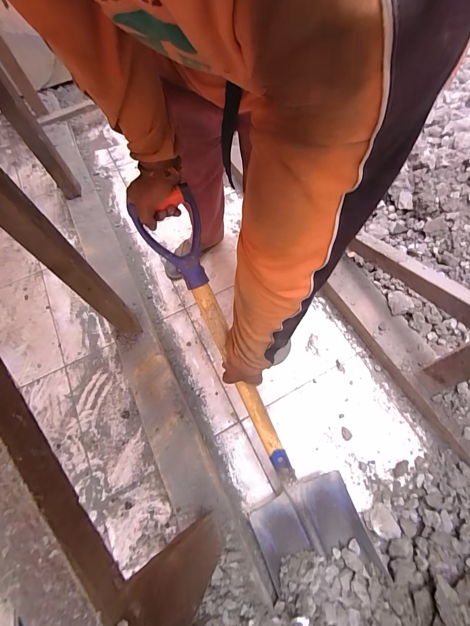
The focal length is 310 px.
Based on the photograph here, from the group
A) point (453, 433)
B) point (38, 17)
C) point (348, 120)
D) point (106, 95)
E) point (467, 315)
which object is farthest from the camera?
point (453, 433)

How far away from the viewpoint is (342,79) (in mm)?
140

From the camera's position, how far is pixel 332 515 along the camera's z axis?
76.1 centimetres

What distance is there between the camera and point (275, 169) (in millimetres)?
223

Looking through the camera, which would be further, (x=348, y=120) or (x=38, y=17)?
(x=38, y=17)

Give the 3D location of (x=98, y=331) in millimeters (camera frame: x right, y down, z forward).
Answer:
(-446, 54, 1054)

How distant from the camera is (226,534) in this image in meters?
0.696

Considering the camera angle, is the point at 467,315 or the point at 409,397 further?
the point at 409,397

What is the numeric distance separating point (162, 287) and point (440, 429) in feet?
3.100

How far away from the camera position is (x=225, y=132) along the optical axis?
1.584ft

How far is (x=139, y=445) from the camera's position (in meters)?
0.907

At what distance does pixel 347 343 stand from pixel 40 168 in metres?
1.605

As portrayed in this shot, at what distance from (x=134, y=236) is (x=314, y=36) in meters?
1.181

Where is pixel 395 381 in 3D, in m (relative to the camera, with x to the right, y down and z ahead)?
(0.473, 0.199, 0.894)

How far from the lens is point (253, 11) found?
0.488ft

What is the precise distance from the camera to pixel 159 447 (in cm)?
81.7

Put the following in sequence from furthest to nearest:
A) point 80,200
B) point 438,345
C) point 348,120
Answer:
point 80,200 → point 438,345 → point 348,120

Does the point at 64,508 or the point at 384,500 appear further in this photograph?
the point at 384,500

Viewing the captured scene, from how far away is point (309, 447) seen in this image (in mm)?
847

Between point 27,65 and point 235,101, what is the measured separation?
179.2cm

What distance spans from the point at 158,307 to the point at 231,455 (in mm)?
521

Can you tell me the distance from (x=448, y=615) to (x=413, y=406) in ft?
1.379

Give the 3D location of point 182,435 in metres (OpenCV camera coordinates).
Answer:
(-0.131, 0.309, 0.820)
